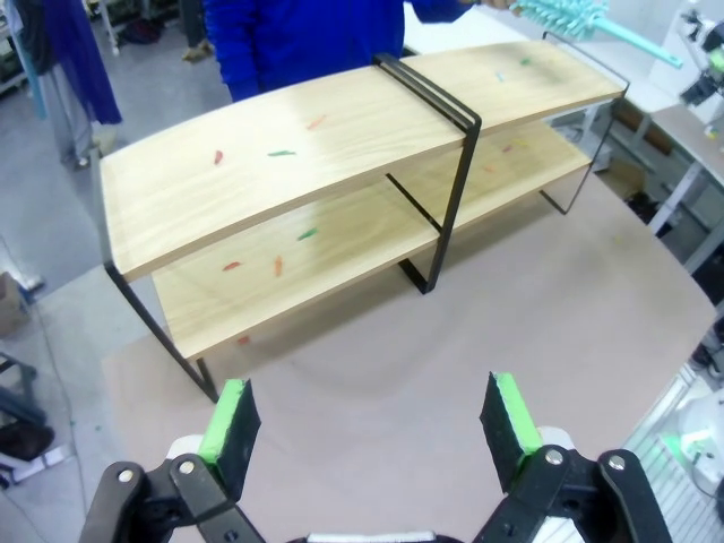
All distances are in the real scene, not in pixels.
Q: Can you measure the spot at (289, 476) to the spot at (236, 75)?
A: 83.7 cm.
Q: farther from camera: the spot at (35, 304) than the spot at (289, 476)?
A: Yep.
Q: What's the 3D distance the spot at (654, 302) to the spot at (417, 230)?
A: 57.8 cm.
